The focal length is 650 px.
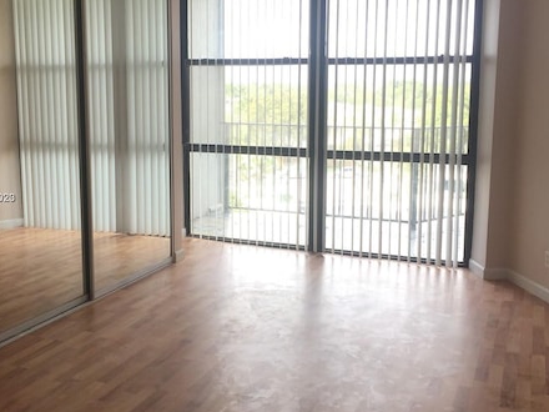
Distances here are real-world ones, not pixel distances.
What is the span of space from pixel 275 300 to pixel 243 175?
193cm

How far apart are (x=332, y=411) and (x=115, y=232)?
2.53 meters

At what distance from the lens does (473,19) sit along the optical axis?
18.3 ft

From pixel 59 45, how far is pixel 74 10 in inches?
11.3

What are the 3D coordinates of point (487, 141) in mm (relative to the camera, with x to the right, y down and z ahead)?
(1770, -536, 5462)

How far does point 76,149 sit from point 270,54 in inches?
93.7

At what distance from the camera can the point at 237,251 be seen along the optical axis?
644 cm

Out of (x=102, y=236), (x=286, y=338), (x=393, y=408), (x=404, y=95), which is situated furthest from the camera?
(x=404, y=95)

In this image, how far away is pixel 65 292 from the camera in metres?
4.59

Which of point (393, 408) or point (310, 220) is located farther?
point (310, 220)

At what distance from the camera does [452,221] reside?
19.2ft

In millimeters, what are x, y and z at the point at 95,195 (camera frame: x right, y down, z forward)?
(-1325, -79, 4765)

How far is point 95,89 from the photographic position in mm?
4683

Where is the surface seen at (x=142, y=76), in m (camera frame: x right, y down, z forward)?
(-1.07, -1.05, 5.22)

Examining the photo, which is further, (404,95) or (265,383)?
(404,95)

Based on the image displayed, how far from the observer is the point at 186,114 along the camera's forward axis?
6741 mm

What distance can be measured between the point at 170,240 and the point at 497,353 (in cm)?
304

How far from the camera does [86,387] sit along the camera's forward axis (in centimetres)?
343

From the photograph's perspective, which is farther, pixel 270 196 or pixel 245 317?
pixel 270 196

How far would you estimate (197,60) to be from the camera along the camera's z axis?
6.51m

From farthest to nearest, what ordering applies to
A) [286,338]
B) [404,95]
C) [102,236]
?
[404,95] → [102,236] → [286,338]

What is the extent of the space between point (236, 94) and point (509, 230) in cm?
284

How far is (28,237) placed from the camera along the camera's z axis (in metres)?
4.17
